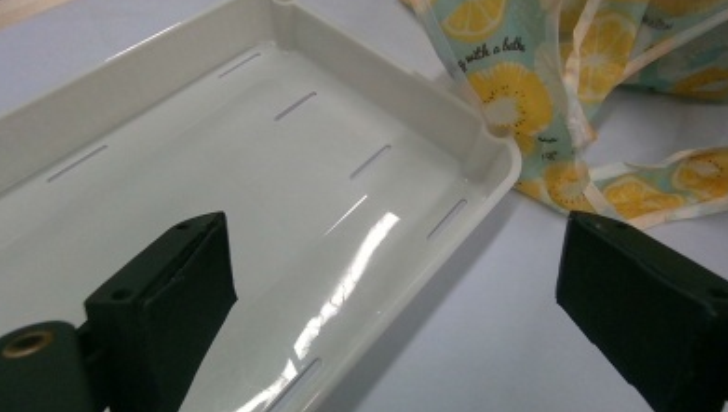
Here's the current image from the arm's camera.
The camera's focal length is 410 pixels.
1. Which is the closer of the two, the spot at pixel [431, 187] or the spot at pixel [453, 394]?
The spot at pixel [453, 394]
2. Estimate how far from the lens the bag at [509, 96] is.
194 millimeters
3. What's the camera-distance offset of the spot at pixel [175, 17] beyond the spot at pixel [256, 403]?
127 millimeters
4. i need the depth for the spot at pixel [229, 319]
191 millimeters
